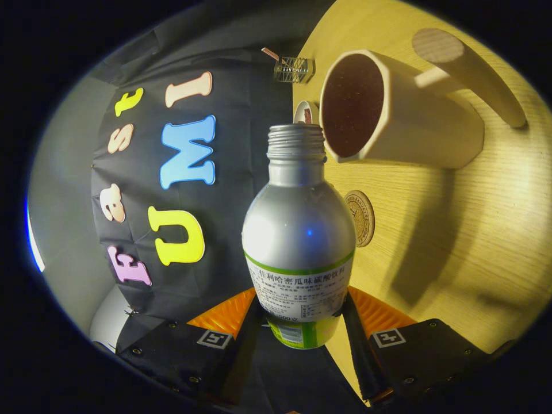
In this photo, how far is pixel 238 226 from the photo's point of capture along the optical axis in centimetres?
78.4

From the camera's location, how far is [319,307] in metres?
0.09

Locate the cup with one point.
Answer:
(390,115)

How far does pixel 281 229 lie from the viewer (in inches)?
3.11

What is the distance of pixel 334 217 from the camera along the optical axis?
82mm

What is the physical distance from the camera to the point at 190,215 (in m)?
0.77

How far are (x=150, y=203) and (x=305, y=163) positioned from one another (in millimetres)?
924

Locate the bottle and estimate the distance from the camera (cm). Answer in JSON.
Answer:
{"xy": [298, 230], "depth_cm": 7.7}

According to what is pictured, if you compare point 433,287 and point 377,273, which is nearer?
point 433,287

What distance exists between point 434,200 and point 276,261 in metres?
0.17

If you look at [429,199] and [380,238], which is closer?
[429,199]

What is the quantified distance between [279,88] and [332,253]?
2.939 feet

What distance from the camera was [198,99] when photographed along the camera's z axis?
0.70 meters

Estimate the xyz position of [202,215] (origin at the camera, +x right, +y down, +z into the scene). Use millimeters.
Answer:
(-322, 41, 774)

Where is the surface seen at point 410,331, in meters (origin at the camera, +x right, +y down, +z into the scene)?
(0.060, 0.068, 0.052)

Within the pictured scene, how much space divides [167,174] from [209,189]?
235 millimetres

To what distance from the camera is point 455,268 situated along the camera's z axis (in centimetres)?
10.3

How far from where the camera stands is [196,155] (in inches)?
29.22

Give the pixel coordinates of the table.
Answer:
(477, 230)

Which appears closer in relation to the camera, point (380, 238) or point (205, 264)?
point (380, 238)
